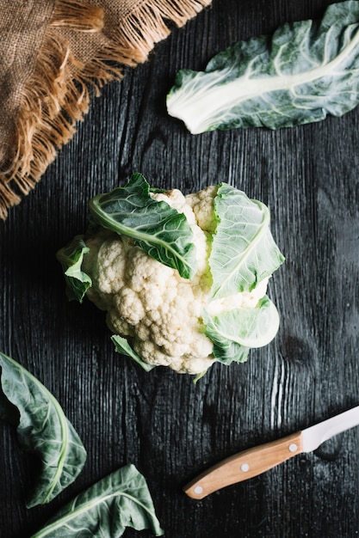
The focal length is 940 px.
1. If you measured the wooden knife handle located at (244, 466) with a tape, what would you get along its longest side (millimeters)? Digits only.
110
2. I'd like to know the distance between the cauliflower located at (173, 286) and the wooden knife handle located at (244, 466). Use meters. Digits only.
0.185
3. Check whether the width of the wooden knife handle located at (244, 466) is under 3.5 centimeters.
Yes.
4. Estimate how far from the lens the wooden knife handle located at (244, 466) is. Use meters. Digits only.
0.809
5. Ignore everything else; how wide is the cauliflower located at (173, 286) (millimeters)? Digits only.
167
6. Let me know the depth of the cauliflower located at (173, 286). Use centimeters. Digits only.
73.0
